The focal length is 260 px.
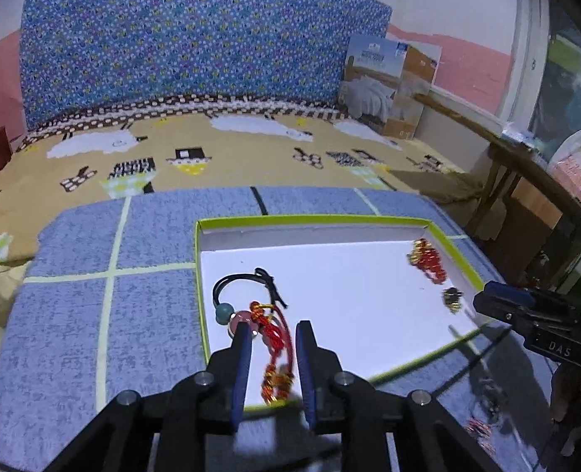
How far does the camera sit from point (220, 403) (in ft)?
0.207

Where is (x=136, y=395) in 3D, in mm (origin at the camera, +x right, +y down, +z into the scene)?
(-47, 48, 57)

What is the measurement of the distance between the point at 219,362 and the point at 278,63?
1.382m

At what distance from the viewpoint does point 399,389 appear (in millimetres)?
149

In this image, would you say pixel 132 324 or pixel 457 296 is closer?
pixel 132 324

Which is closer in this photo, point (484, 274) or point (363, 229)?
point (363, 229)

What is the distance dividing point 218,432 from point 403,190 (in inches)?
26.50

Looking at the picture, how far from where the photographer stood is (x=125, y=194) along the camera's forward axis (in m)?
0.365

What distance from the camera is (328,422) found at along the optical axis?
0.059m

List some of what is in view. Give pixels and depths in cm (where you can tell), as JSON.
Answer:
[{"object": "teal bead", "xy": [223, 311], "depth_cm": 16.4}, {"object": "pink disc", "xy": [243, 317]}]

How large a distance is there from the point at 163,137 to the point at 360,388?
747 millimetres

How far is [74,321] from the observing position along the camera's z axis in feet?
0.437

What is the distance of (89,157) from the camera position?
482mm

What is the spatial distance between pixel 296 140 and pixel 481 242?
89.1 cm

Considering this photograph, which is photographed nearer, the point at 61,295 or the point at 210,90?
the point at 61,295

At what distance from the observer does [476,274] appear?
0.231 m

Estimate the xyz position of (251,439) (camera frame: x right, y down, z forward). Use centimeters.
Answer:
(-2.0, 11.4, 11.0)

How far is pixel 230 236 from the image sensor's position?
22.0cm
